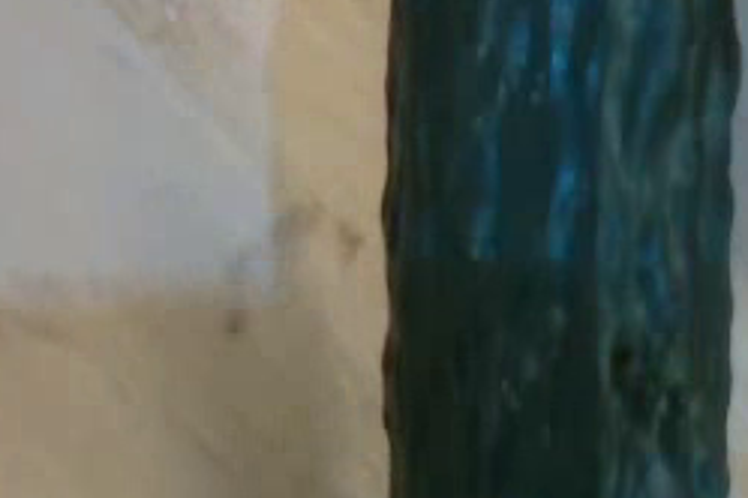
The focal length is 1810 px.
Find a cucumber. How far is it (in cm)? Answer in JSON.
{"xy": [563, 76], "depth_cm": 14.3}
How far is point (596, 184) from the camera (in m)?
0.144
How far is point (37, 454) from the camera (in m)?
0.234
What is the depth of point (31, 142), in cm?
24.0
